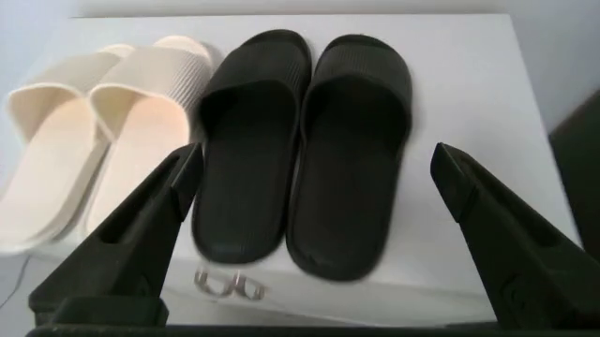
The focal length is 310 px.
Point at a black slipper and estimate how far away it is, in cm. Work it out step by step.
Position in the image: (354, 120)
Edge pixels: (302, 147), (398, 168)
Size in pixels = sqrt((398 - 302)^2 + (168 - 147)^2) = 98 px
Real size ≈ 8.9 cm
Distance from the camera = focal length * real size / size in pixels = 310 * 8.9 / 98 = 28.2 cm
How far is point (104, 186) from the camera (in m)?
0.290
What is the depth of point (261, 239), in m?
0.257
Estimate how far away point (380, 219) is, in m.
0.262
